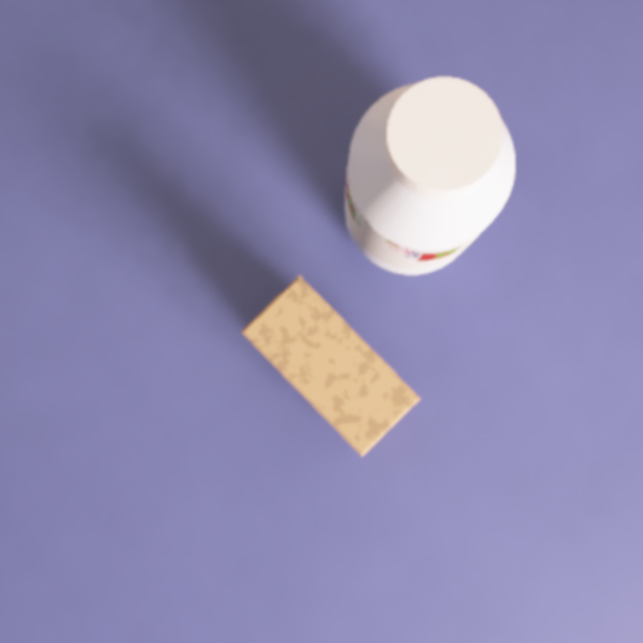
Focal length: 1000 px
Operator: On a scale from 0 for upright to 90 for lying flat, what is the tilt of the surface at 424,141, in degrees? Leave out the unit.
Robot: 90
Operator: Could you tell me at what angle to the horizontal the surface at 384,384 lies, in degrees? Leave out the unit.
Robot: 0
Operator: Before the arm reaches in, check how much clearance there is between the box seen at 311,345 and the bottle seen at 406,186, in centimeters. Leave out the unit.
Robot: 2.6
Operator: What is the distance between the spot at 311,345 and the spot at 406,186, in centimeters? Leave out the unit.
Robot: 5.6
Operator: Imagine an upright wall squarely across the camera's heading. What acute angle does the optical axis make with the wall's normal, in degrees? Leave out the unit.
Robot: 86
